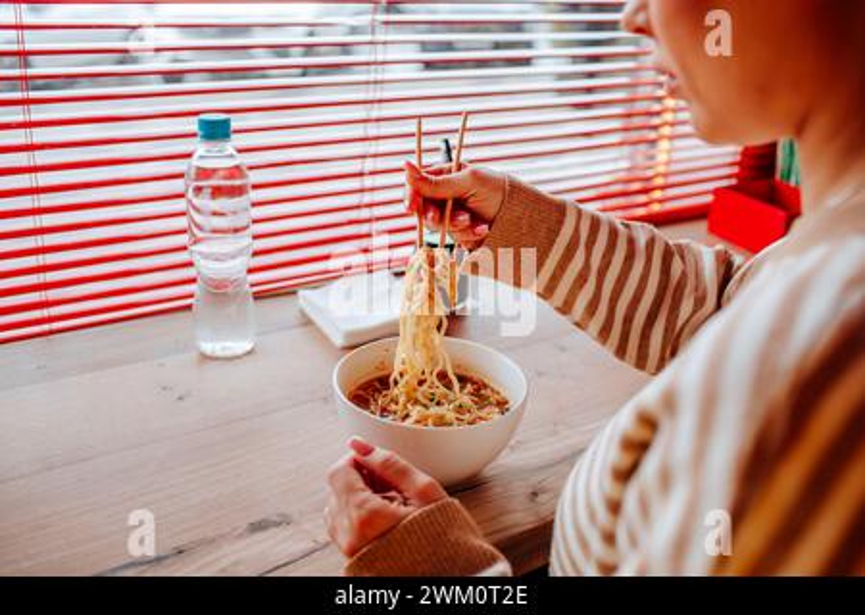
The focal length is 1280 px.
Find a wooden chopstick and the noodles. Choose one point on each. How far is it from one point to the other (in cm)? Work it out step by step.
Wooden chopstick: at (452, 170), depth ≈ 109.1 cm
Noodles: at (427, 360), depth ≈ 106.1 cm
Gap across the image ≈ 16.2 cm
Depth gap = 109.1 - 106.1 = 3.0 cm
Straight-line distance = √(gap across the image² + depth gap²) = √(16.2² + 3.0²) = 16.5 cm
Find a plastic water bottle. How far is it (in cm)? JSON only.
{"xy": [220, 241], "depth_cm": 123.2}
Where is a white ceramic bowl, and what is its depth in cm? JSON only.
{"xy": [435, 441], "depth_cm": 94.9}
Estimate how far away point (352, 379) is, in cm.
104.0
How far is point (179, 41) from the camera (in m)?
1.198
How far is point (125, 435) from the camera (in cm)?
104.0
